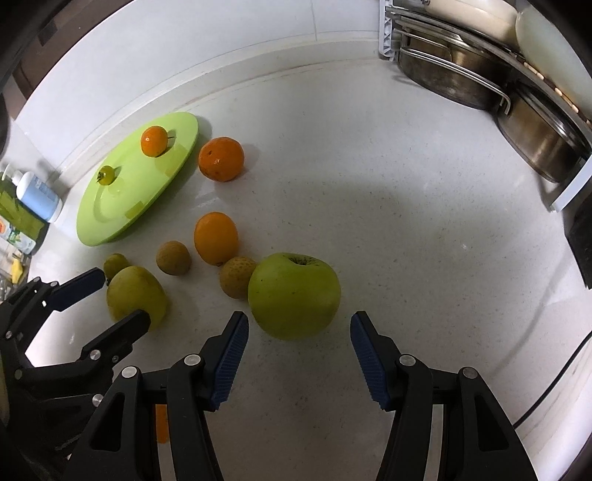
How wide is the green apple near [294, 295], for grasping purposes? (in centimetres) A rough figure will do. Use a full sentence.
To fit around the green apple near [294, 295], the fingers should spread 5 centimetres.
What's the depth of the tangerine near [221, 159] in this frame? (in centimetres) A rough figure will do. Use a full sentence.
The tangerine near [221, 159] appears at a camera distance of 17 centimetres.
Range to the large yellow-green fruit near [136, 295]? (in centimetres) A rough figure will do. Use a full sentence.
Seen from the camera, the large yellow-green fruit near [136, 295] lies at a depth of 12 centimetres.
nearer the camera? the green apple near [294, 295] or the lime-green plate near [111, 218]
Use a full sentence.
Of the green apple near [294, 295] and the lime-green plate near [111, 218], the shallower in depth is the green apple.
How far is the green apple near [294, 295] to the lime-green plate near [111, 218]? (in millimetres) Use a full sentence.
The real-world distance between the green apple near [294, 295] and the lime-green plate near [111, 218] is approximately 253 millimetres.
